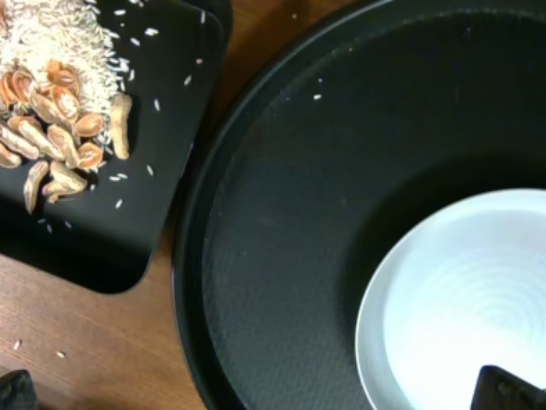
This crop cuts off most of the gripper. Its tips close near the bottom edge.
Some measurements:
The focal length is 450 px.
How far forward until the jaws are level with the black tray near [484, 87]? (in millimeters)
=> ~210 millimeters
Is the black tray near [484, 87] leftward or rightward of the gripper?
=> Right
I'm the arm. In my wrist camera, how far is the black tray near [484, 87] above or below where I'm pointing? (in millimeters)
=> Up by 33 millimeters
